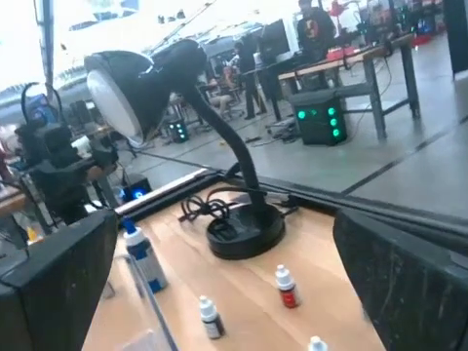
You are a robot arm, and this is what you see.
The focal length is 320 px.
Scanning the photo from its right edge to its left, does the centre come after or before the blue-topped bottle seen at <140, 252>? before
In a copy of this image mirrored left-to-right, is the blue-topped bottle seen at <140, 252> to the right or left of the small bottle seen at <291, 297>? right
